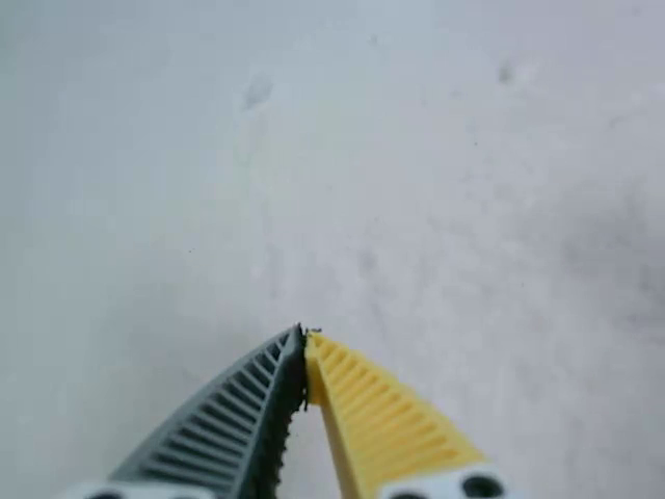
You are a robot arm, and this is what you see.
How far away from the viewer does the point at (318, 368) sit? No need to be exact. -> I'd estimate 12 cm.
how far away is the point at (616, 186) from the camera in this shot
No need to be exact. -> 20 cm from the camera.
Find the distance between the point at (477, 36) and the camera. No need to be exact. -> It's 27 cm away.
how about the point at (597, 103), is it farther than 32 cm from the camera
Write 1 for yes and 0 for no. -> 0
